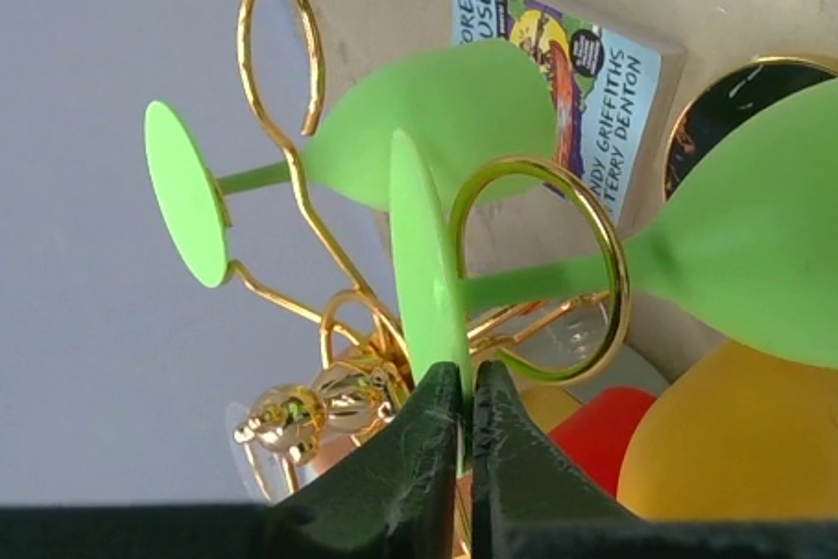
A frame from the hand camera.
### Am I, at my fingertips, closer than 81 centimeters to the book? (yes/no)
Yes

